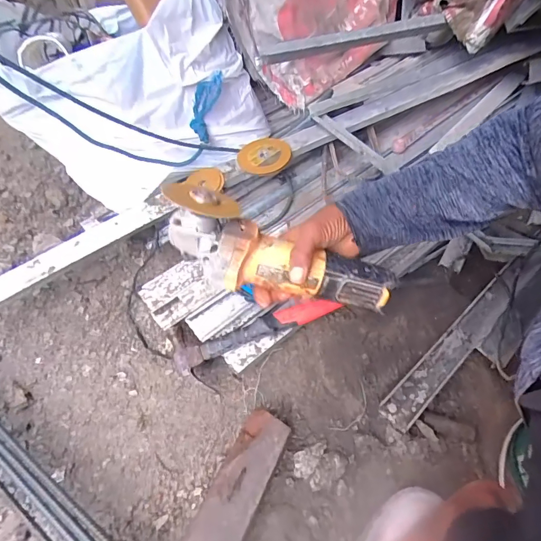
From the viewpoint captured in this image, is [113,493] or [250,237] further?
[113,493]

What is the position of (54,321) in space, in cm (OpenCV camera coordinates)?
(-41.2, 9.6, 78.7)

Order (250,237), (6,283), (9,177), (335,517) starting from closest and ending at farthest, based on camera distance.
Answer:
(250,237) → (335,517) → (6,283) → (9,177)

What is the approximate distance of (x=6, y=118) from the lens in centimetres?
72.4

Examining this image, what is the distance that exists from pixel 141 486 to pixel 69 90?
0.650m

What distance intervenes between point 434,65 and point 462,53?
0.062 metres

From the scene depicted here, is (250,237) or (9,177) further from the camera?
(9,177)

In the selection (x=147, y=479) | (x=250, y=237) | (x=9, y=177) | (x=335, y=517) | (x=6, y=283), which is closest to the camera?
(x=250, y=237)

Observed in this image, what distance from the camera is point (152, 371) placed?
0.724 meters

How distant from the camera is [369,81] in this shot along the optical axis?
101.4 cm

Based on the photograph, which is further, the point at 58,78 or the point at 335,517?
the point at 58,78

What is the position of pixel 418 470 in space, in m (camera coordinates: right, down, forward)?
(0.227, 0.305, 0.605)

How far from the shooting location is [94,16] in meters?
0.708

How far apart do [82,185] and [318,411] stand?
0.606 meters

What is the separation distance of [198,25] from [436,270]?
0.642 meters

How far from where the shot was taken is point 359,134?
833 mm

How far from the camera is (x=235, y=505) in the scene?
0.544 m

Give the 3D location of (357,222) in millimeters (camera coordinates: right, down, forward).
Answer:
(102, -56, 456)

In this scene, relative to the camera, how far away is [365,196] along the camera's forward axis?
0.459 m

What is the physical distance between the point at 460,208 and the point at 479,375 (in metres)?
0.374

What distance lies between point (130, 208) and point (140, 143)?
12.6 cm

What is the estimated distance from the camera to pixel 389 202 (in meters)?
0.449

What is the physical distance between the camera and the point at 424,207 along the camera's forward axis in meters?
0.443
